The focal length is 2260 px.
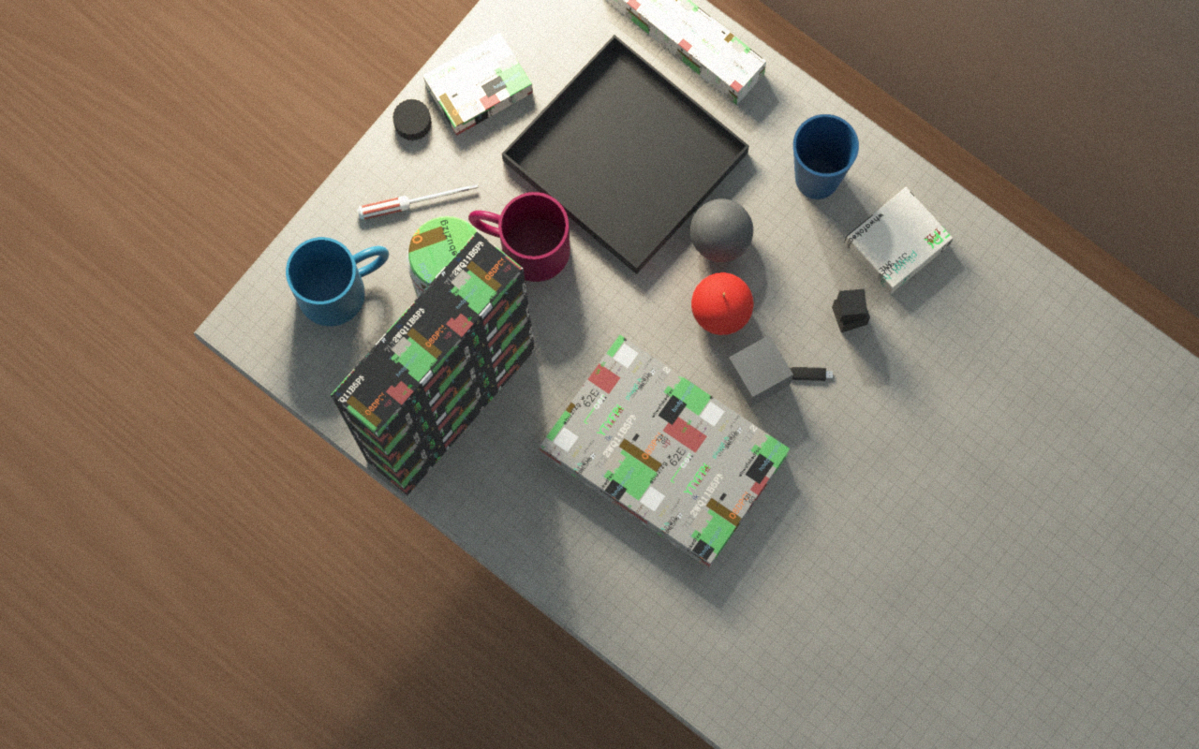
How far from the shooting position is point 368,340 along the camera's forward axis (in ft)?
7.83

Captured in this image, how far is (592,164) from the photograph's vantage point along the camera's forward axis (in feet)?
7.97

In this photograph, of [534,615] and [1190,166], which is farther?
[534,615]

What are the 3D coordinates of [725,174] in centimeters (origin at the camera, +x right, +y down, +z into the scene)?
(13.5, -21.4, 241.5)

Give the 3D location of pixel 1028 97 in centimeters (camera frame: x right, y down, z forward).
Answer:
(53.2, -34.4, 280.8)

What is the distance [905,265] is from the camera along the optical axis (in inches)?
93.48

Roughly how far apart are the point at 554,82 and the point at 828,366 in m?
0.43

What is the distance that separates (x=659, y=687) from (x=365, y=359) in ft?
1.60

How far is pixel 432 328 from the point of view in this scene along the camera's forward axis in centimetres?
207.5

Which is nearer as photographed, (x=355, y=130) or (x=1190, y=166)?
(x=1190, y=166)

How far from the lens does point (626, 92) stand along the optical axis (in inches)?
96.38

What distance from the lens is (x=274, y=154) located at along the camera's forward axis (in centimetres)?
308.8

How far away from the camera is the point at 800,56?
3115 millimetres

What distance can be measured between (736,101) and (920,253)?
25.9 centimetres

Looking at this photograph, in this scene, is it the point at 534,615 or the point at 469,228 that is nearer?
the point at 469,228

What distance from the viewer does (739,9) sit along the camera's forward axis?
3.13m

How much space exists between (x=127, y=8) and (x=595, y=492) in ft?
3.95

